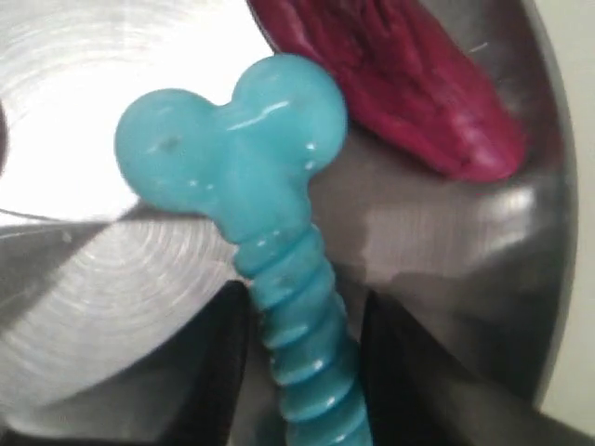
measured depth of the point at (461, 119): 11 centimeters.
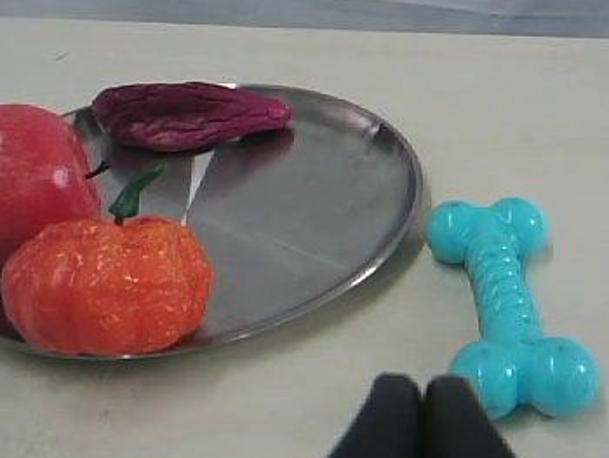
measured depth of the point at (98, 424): 37 centimeters.
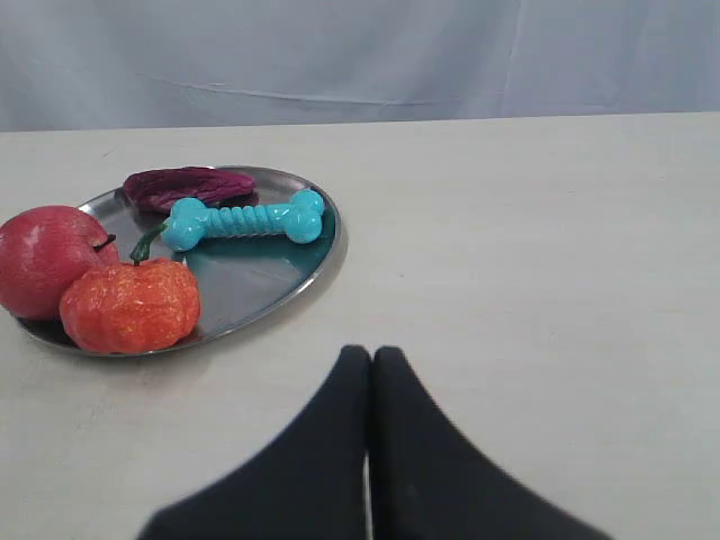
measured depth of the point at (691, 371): 34 centimeters.
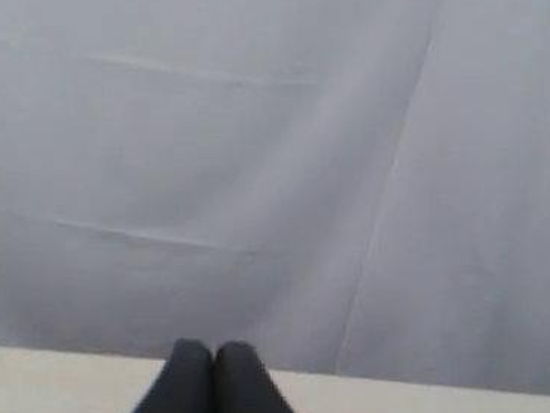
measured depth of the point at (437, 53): 100 centimeters.
